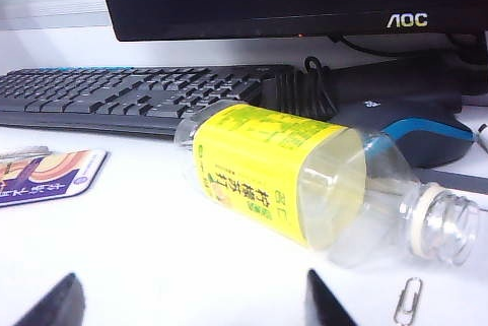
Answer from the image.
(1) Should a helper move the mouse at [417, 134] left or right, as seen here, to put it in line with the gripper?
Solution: Left.
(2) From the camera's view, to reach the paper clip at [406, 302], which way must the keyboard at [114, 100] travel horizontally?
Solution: Right.
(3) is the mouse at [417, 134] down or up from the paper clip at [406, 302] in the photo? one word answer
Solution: Up.
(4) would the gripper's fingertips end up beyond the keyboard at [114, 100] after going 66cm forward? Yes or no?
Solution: Yes.
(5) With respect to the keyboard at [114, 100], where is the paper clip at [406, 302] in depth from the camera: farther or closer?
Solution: Closer.
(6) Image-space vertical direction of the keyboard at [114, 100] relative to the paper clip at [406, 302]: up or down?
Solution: Up.
